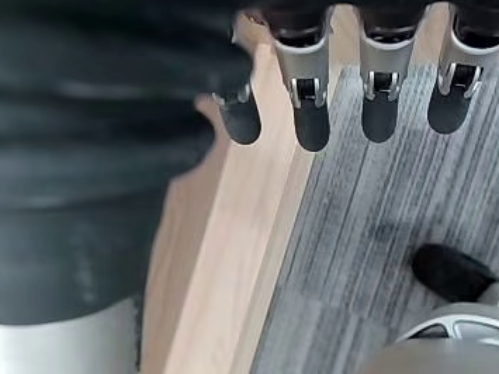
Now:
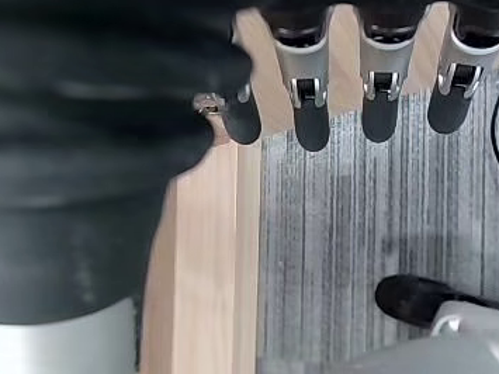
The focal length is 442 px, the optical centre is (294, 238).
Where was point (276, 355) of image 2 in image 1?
[296, 287]
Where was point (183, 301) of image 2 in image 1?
[222, 211]
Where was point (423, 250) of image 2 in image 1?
[475, 228]
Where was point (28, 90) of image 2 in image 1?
on the gripper
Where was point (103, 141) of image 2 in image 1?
on the gripper
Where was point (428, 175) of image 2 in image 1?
out of view
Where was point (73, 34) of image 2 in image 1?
on the gripper
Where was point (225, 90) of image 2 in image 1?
on the gripper
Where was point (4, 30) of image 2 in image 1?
on the gripper
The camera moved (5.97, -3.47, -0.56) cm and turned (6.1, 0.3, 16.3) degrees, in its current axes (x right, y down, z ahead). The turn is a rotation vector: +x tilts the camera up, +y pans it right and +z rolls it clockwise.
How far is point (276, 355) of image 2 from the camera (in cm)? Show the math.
Same point in image 1: (296, 287)
Lens distortion: small
Corrected for the turn = (296, 287) rotated by (-6.1, -0.3, -16.3) degrees = (314, 332)
Disparity in x = 314 - 276 = 38 px
Pixels from centre = 314 - 294 = 20 px
Depth = (focal length × move right - pixels from centre × move ahead) / disparity = (442 × 5.97 - 20 × (-0.56)) / 38 = (2638.74 - (-11.2)) / 38 = 2649.94 / 38 = 69.7 cm
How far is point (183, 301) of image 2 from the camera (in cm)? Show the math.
Same point in image 1: (222, 211)
Lens distortion: small
Corrected for the turn = (222, 211) rotated by (-6.1, -0.3, -16.3) degrees = (221, 279)
Disparity in x = 221 - 183 = 38 px
Pixels from centre = 221 - 294 = -73 px
Depth = (focal length × move right - pixels from centre × move ahead) / disparity = (442 × 5.97 - (-73) × (-0.56)) / 38 = (2638.74 - 40.88) / 38 = 2597.86 / 38 = 68.4 cm
